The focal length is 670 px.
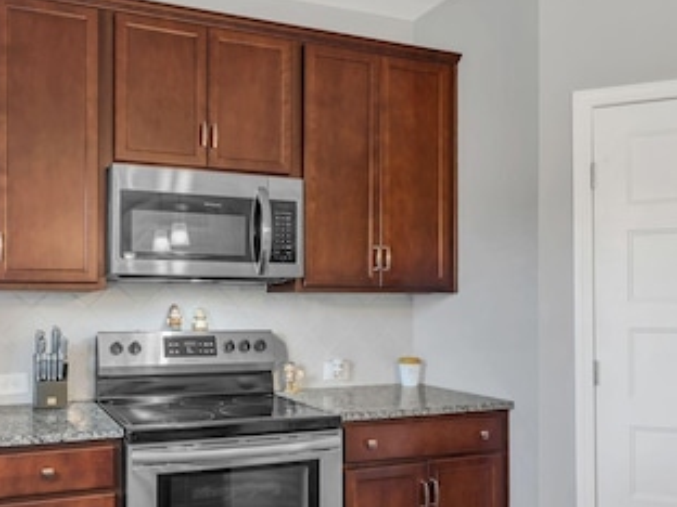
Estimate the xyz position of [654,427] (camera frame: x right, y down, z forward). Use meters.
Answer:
(1.14, 0.66, 2.65)

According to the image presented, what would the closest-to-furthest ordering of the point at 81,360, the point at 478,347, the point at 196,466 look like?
the point at 196,466, the point at 81,360, the point at 478,347

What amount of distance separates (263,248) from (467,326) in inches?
42.7

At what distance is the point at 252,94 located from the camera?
2808mm

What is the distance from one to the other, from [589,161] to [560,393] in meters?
0.90

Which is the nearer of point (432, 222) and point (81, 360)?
point (81, 360)

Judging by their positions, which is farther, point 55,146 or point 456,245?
point 456,245

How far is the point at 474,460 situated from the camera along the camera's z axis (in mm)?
2883

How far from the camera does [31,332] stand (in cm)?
256

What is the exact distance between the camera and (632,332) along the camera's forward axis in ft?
8.80

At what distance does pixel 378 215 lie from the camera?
3085 mm

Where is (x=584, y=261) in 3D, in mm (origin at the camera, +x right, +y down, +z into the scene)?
(917, 38, 2738)

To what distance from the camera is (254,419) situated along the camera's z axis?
234 centimetres

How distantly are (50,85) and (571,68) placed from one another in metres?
2.00

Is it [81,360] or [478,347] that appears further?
[478,347]

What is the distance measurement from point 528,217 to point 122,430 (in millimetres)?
1826

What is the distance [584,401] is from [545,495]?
41 centimetres

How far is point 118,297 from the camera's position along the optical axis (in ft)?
9.03

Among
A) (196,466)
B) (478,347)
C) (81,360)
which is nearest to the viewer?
(196,466)

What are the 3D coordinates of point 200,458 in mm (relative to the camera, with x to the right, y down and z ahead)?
(-473, 699, 2194)

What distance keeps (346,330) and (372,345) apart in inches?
6.5

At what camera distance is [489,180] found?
3.13m

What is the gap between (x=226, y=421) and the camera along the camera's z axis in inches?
89.8
